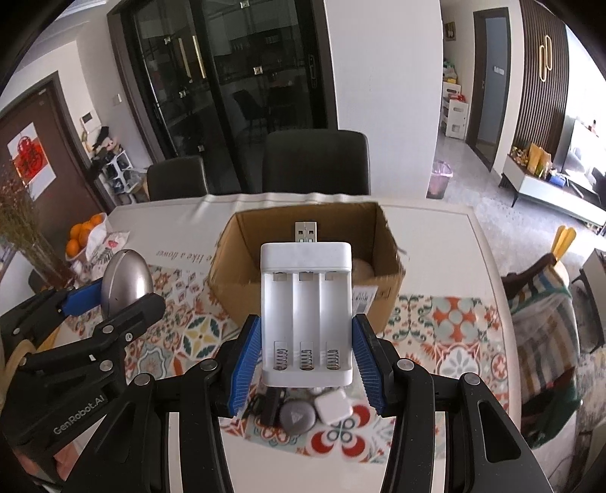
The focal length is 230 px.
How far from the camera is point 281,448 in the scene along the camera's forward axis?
25.6cm

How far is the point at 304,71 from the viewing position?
1.032 metres

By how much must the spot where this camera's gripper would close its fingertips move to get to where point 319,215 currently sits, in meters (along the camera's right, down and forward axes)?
(0.019, -0.108, 0.231)

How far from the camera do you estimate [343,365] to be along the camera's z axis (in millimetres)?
107

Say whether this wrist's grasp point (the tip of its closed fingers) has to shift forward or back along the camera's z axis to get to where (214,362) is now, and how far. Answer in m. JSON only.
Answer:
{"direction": "back", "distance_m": 0.056}

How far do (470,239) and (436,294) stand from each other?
0.199 meters

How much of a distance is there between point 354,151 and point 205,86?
4.294ft

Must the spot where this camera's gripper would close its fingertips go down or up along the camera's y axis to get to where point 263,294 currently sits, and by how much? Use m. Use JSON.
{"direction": "up", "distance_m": 0.020}

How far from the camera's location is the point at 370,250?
40.9 cm

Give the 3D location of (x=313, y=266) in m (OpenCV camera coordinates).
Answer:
(0.003, 0.002, 0.114)

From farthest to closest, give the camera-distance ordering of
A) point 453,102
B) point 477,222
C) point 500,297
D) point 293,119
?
point 453,102 → point 293,119 → point 477,222 → point 500,297

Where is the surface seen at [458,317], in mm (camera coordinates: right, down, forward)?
(274, 100, 348)

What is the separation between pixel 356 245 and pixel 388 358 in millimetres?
336

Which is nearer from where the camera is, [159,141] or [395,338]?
[395,338]

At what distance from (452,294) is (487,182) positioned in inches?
93.39

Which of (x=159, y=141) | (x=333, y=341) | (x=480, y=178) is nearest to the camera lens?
(x=333, y=341)

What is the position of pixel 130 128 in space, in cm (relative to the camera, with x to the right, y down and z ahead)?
(-149.9, -112.7, 131.0)

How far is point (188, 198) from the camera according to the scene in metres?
0.728

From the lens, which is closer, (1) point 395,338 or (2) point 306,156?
(1) point 395,338

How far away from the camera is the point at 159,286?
0.483 m

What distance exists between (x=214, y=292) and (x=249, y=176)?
1.648 meters

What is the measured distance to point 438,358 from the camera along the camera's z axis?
310 mm

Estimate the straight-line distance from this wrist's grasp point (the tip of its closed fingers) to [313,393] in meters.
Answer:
0.224

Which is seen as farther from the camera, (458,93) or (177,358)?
(458,93)

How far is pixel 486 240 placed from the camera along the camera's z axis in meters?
0.445

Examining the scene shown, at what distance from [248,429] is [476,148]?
3739 millimetres

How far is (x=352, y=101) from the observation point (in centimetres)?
105.5
